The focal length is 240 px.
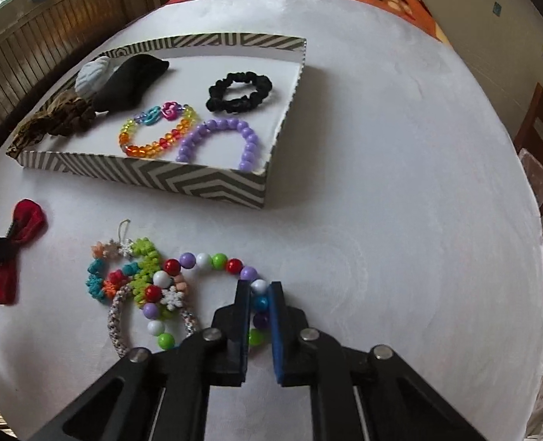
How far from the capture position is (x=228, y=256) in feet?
0.453

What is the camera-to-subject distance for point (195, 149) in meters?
0.172

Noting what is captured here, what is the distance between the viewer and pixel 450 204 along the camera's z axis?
166 millimetres

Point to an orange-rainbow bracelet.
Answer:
(157, 132)

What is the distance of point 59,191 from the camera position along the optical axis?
0.156 m

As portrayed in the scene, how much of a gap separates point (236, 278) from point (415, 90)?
0.329 metres

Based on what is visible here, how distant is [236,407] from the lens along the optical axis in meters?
0.098

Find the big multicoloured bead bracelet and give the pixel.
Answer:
(204, 262)

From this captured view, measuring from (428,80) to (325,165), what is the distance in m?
0.287

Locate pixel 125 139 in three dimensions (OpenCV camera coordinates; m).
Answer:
(-0.128, -0.073, 0.174)

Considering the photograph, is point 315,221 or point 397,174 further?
point 397,174

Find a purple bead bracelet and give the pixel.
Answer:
(219, 138)

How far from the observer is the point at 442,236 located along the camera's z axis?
0.496ft

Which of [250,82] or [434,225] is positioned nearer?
[434,225]

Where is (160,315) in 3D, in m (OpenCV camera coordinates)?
(-0.060, 0.052, 0.112)

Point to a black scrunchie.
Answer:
(239,92)

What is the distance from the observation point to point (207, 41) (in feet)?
0.786

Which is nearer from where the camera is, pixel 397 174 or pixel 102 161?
pixel 102 161

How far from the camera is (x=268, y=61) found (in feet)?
0.816

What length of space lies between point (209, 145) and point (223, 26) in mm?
294

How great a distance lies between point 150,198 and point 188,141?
0.053m
